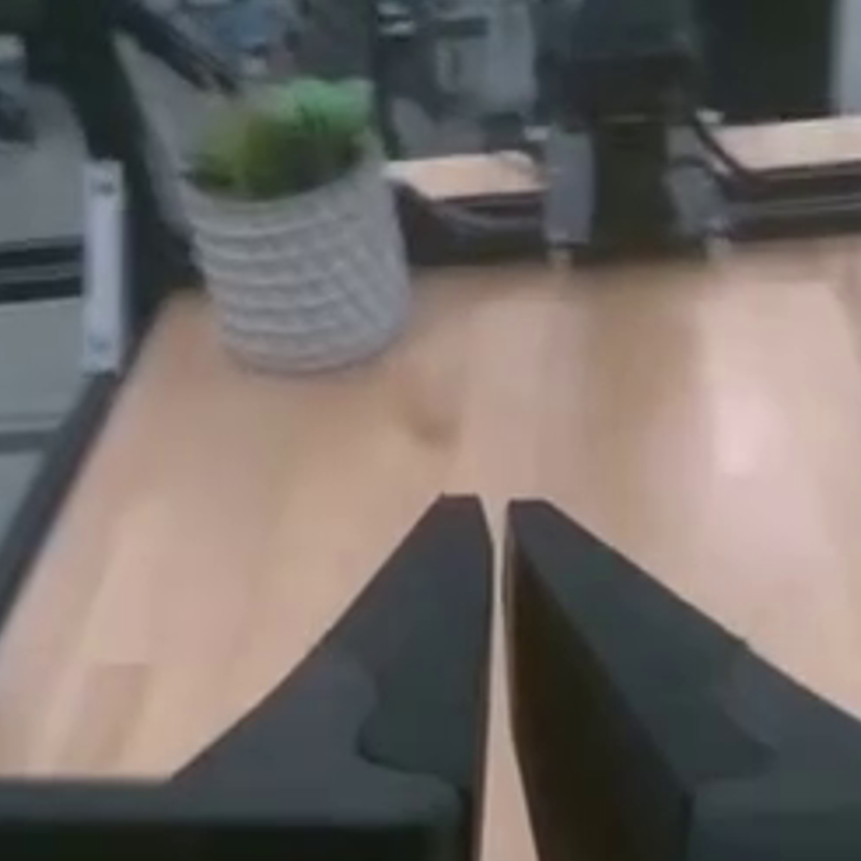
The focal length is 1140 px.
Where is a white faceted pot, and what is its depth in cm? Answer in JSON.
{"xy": [306, 274], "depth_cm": 70.1}
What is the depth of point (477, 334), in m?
0.748
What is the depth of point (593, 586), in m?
0.086
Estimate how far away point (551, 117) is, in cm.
80.7
